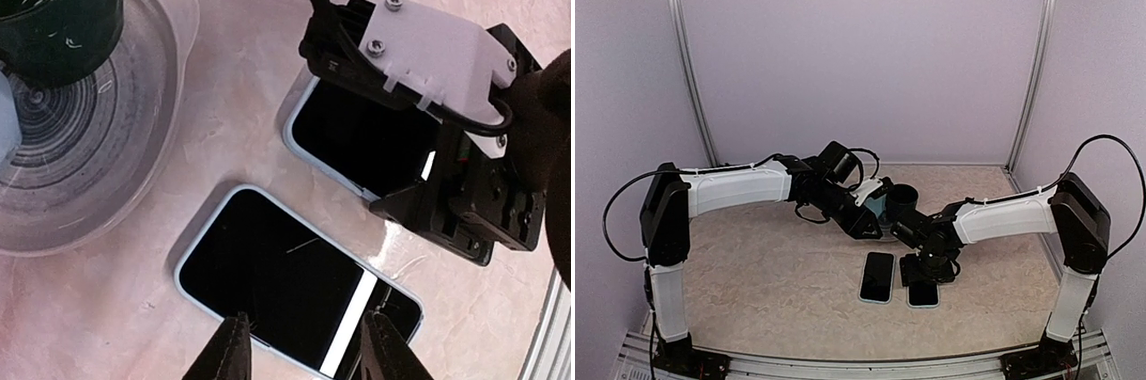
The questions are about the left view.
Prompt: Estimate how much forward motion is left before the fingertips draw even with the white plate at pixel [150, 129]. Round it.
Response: 12 centimeters

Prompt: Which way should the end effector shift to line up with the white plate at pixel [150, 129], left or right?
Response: left

